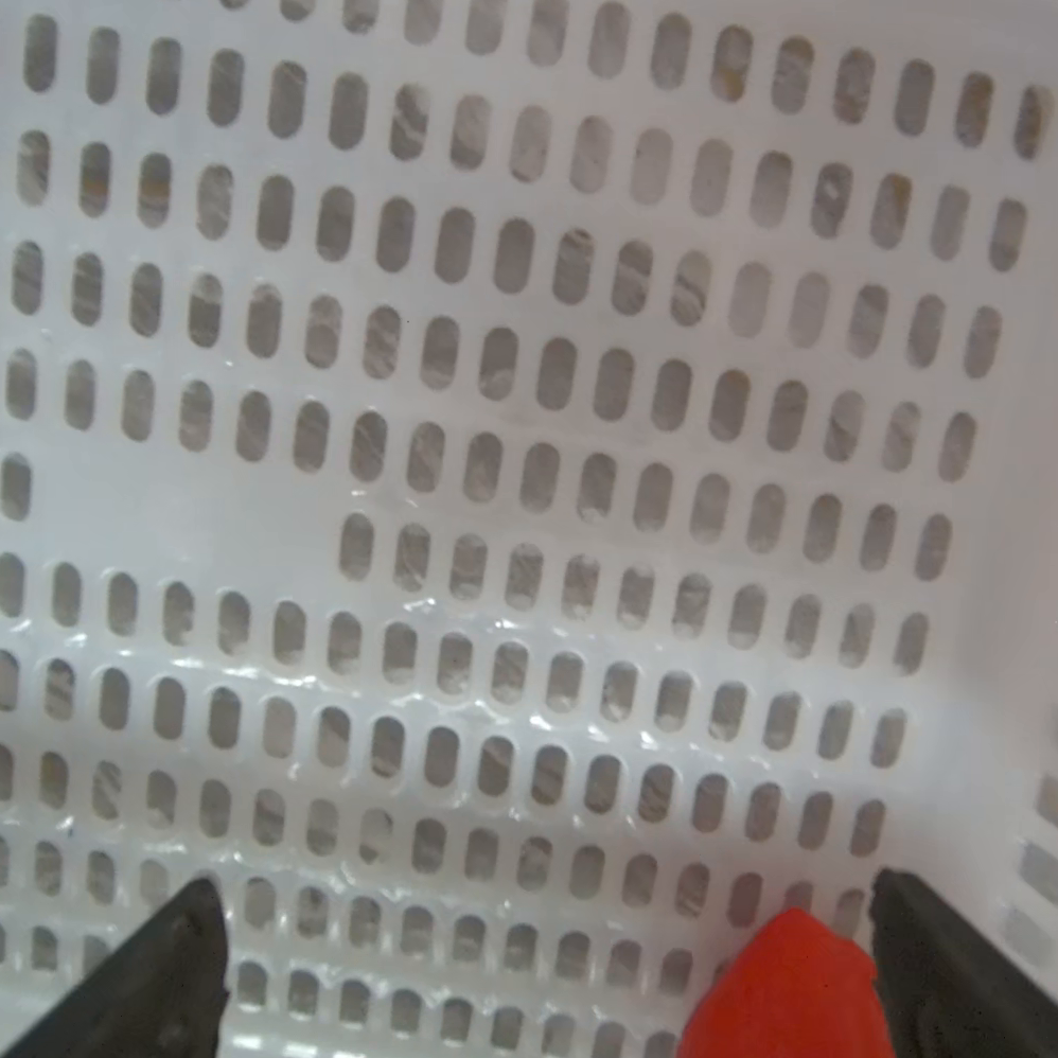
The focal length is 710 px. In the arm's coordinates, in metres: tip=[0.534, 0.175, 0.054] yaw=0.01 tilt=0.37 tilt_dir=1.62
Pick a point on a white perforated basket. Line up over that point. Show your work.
White perforated basket: at (594, 415)
Where the gripper would land: (565, 782)
Gap right in the image ≈ 0.005 m
Gap up in the image ≈ 0.064 m
Image right, in the arm's axes = (cos(yaw), sin(yaw)) = (cos(0.01), sin(0.01)) = (1.000, 0.010)
Image up, in the arm's axes = (-sin(yaw), cos(yaw)) = (-0.010, 1.000)
Move = gap right · image right + gap up · image up = 0.005 · (1.000, 0.010) + 0.064 · (-0.010, 1.000) = (0.004, 0.064) m
Goal = tip + move = (0.534, 0.175) + (0.004, 0.064) = (0.538, 0.239) m
Length of the move = √(0.004² + 0.064²) = 0.064 m
Lined up before moving (within 0.02 m)? 0.064 ≥ 0.02, so no
